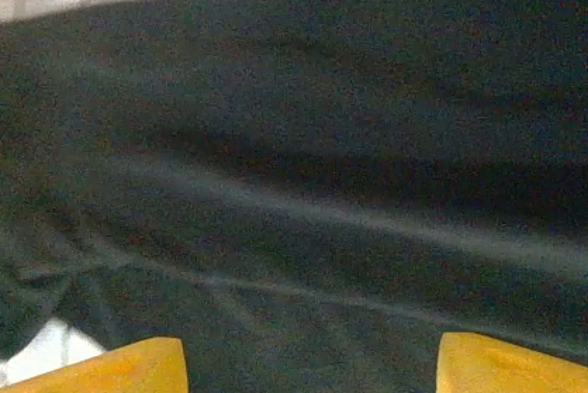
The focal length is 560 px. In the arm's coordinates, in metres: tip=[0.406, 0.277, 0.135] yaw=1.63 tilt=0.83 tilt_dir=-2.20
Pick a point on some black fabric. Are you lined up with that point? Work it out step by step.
Black fabric: at (304, 181)
Going straight down, the gripper lands at: (540, 266)
Error right in the image ~ -0.098 m
Error up in the image ~ 0.029 m
Image right, in the arm's axes = (cos(yaw), sin(yaw)) = (cos(1.63), sin(1.63)) = (-0.059, 0.998)
Image up, in the arm's axes = (-sin(yaw), cos(yaw)) = (-0.998, -0.059)
Move = error right * image right + error up * image up = -0.098 * (-0.059, 0.998) + 0.029 * (-0.998, -0.059) = (-0.023, -0.100) m
Goal = tip + move = (0.406, 0.277) + (-0.023, -0.100) = (0.383, 0.177) m
Distance to move = sqrt((-0.023)**2 + (-0.100)**2) = 0.103 m
Lined up (within 0.02 m)? 0.103 >= 0.02, so no
